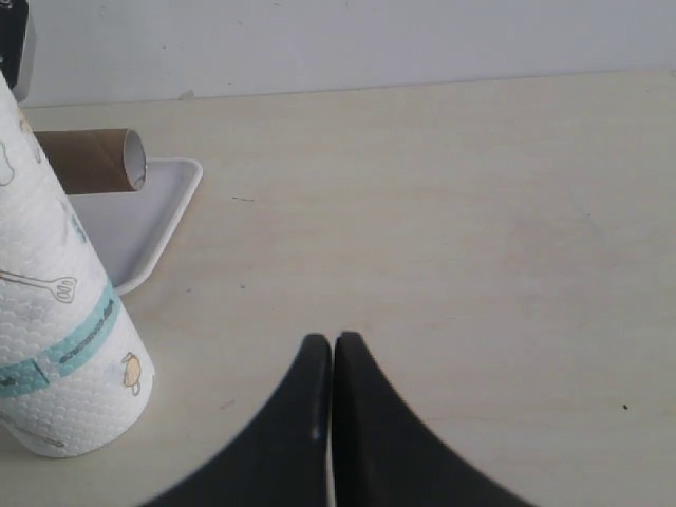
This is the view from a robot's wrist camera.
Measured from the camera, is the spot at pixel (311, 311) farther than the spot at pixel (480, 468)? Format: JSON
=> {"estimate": true}
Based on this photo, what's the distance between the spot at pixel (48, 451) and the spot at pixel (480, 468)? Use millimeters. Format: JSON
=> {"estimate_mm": 223}
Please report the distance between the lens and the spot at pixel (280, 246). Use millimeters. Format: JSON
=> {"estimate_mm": 408}
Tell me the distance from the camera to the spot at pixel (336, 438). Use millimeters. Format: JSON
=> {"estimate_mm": 100}
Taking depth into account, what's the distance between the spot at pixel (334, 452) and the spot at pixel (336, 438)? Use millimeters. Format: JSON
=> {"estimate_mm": 5}
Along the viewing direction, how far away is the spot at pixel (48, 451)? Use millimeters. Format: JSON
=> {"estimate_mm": 277}
